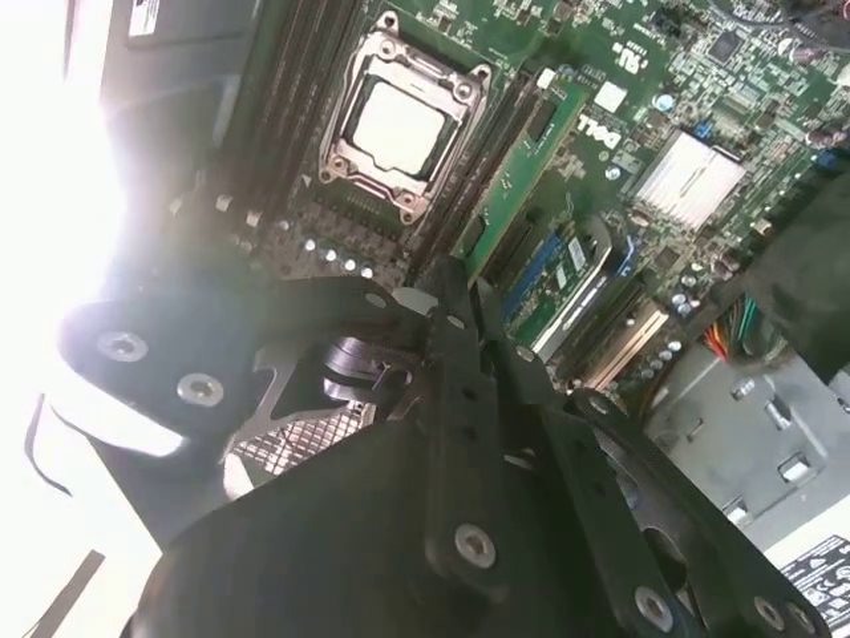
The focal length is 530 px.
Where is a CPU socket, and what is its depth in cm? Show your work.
Position in the image: (408, 112)
Endpoints: (361, 186), (432, 59)
Apparent span = √((432 - 361)² + (186 - 59)²) = 145 px
Real span ≈ 8.2 cm
Distance from the camera = focal length · real span / apparent span = 530 · 8.2 / 145 = 30.0 cm
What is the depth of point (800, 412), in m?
0.26
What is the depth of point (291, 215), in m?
0.34
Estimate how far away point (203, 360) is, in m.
0.08
